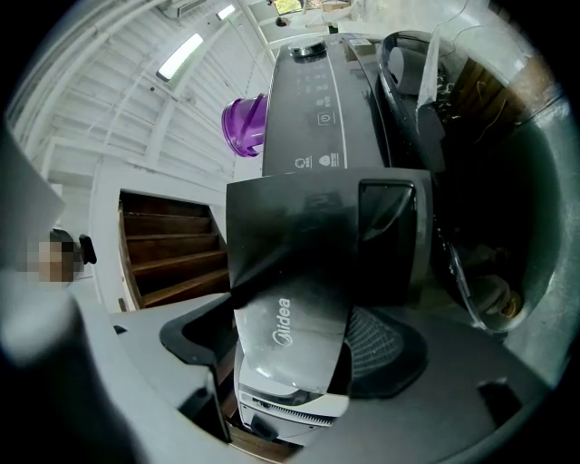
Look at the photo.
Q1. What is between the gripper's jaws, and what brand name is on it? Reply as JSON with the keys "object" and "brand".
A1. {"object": "glossy dark grey appliance part", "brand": "Midea"}

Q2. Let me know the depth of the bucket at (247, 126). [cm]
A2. 25.8 cm.

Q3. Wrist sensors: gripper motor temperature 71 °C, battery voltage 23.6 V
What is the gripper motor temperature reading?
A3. 71 °C

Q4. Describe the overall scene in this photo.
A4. A wide fisheye view, turned on its side, shows a dark appliance with a control panel and a glossy branded front part close to the gripper. A purple container, a brown slatted wooden structure and white walls with bright lights are in the background. A pixelated area at the left hides part of the view.

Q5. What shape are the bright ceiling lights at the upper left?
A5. They are long, narrow rectangles.

